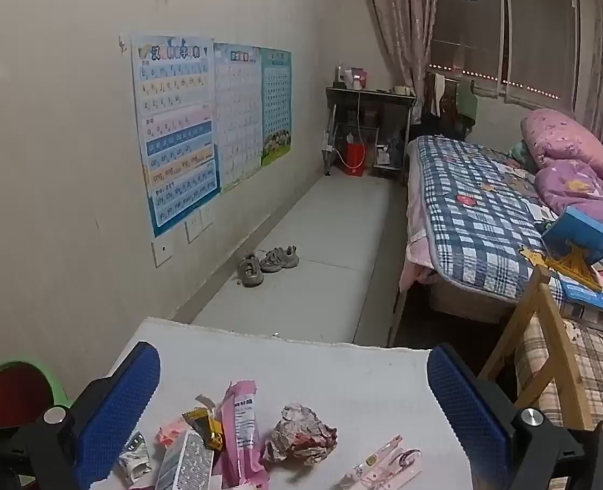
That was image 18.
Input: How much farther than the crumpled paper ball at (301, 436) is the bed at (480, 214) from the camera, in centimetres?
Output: ~59.0 cm
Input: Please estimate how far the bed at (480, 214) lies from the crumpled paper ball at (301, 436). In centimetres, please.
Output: ~86.3 cm
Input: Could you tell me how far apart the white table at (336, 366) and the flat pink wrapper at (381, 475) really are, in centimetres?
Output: ~19.1 cm
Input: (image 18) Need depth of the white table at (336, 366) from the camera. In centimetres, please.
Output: ~47.7 cm
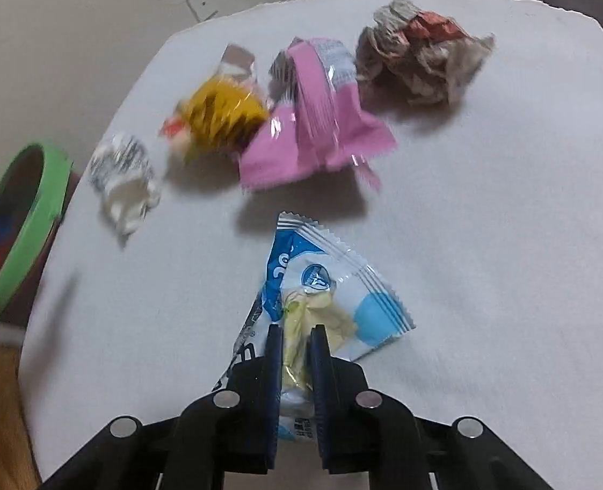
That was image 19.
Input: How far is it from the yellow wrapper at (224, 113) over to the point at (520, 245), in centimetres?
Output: ~17.4 cm
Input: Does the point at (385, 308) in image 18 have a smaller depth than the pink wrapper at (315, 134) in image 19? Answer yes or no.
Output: no
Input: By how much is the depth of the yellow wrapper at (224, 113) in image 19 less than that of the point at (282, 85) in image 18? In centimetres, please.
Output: 142.0 cm
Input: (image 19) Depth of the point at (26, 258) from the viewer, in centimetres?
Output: ~22.6 cm
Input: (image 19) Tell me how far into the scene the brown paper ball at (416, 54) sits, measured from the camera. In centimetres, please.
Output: ~15.5 cm
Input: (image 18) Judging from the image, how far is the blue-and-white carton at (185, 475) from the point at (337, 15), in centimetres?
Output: ~300.7 cm
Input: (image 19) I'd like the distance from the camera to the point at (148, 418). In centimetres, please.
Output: ~15.9 cm
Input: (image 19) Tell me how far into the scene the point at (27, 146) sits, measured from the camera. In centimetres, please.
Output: ~30.5 cm
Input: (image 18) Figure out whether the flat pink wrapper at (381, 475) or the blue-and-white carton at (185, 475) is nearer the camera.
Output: the blue-and-white carton
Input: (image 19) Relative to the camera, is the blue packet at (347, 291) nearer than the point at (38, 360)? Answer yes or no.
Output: yes
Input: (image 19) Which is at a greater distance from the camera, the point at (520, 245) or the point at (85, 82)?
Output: the point at (85, 82)
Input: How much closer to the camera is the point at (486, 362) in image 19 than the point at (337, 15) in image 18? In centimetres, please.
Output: 216.9 cm
